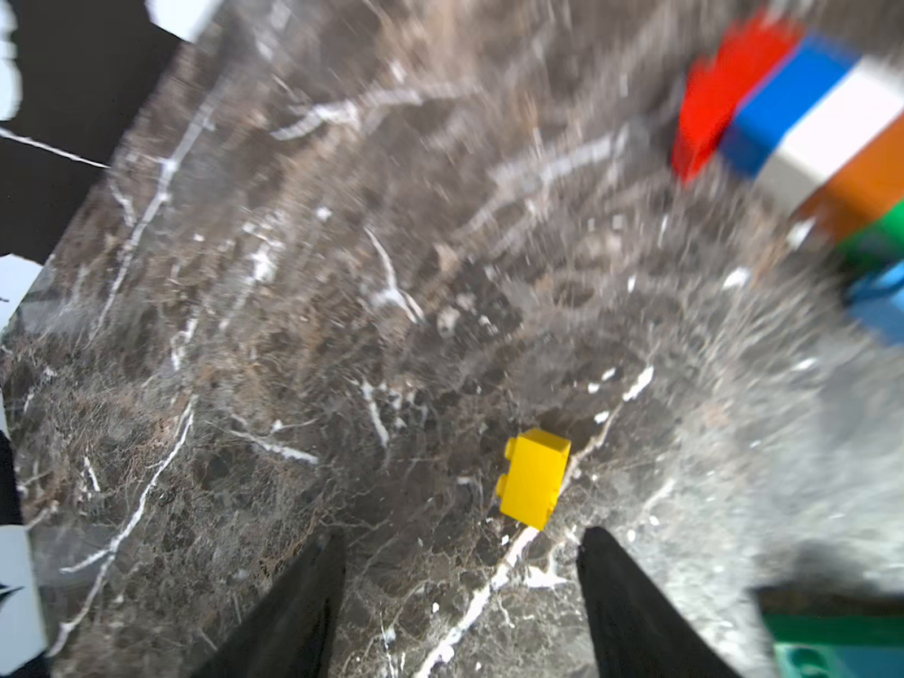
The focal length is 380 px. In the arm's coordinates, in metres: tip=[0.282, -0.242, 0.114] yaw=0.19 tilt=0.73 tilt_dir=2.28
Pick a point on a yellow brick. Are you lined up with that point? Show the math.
Yellow brick: pixel (533, 478)
Spot straight below the gripper: (525, 480)
Offset right in the picture ≈ 0.003 m
Offset up in the picture ≈ 0.001 m
Picture right, in the arm's axes = (cos(yaw), sin(yaw)) = (cos(0.19), sin(0.19)) = (0.982, 0.189)
Picture up, in the arm's axes = (-sin(yaw), cos(yaw)) = (-0.189, 0.982)
Move = offset right * picture right + offset up * picture up = 0.003 * (0.982, 0.189) + 0.001 * (-0.189, 0.982) = (0.003, 0.002) m
Goal = tip + move = (0.282, -0.242) + (0.003, 0.002) = (0.285, -0.240) m
Length of the move = sqrt(0.003^2 + 0.002^2) = 0.004 m
Lined up (within 0.02 m)? 0.004 < 0.02, so yes
